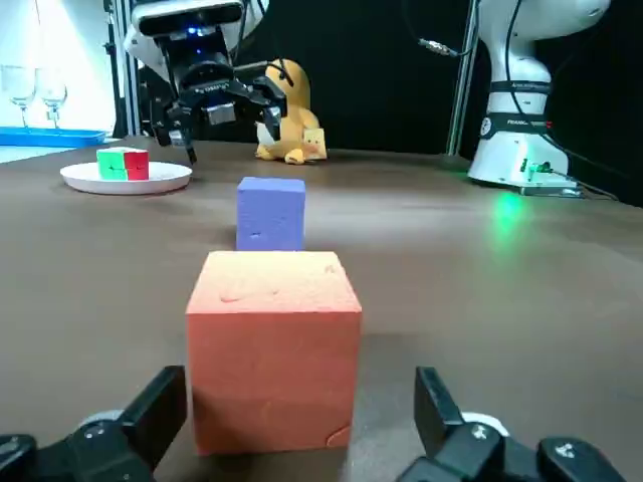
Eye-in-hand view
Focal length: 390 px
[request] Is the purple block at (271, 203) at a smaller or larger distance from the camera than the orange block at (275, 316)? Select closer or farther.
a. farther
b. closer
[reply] a
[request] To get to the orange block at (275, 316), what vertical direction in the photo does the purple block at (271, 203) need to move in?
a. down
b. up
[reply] a
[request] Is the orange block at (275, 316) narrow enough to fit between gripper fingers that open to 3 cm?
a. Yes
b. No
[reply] b
